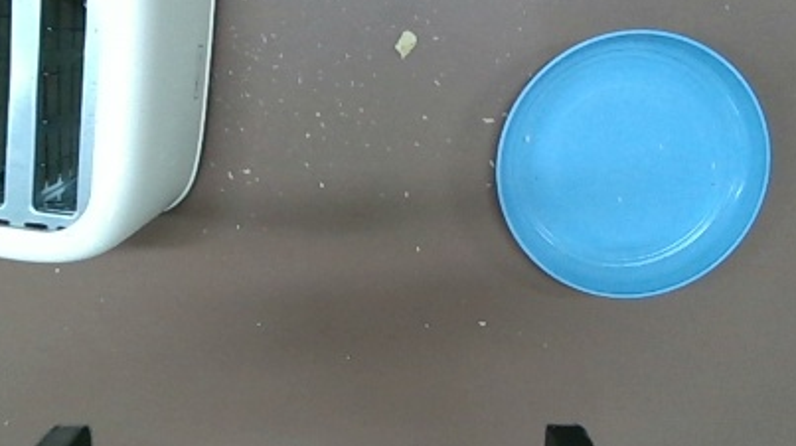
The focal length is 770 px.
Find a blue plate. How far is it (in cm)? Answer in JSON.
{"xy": [633, 164], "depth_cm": 57.0}
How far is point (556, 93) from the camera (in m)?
0.561
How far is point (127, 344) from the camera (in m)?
0.612
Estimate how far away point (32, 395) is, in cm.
62.3
